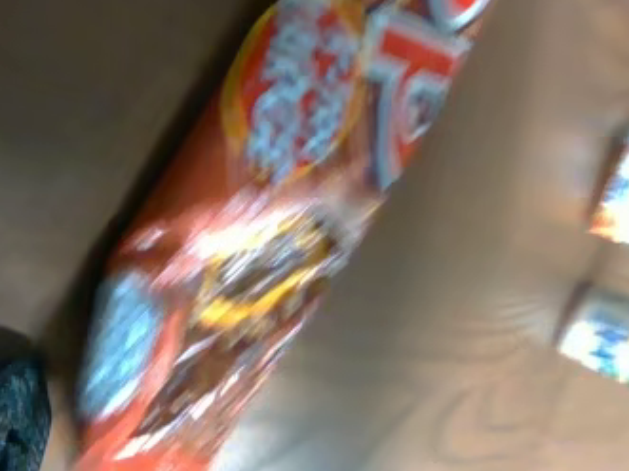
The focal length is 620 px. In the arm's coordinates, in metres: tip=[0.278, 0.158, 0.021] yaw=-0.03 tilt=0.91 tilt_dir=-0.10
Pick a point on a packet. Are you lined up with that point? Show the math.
Packet: at (331, 118)
Going straight down, the gripper lands at: (223, 335)
Gap right in the image ≈ 0.025 m
Gap up in the image ≈ 0.034 m
Image right, in the arm's axes = (cos(yaw), sin(yaw)) = (cos(-0.03), sin(-0.03)) = (1.000, -0.030)
Image up, in the arm's axes = (-sin(yaw), cos(yaw)) = (0.030, 1.000)
Move = gap right × image right + gap up × image up = 0.025 × (1.000, -0.030) + 0.034 × (0.030, 1.000) = (0.026, 0.033) m
New position = tip + move = (0.278, 0.158) + (0.026, 0.033) = (0.304, 0.191) m
Distance to move = √(0.026² + 0.033²) = 0.042 m
Lined up (within 0.02 m)? 0.042 ≥ 0.02, so no
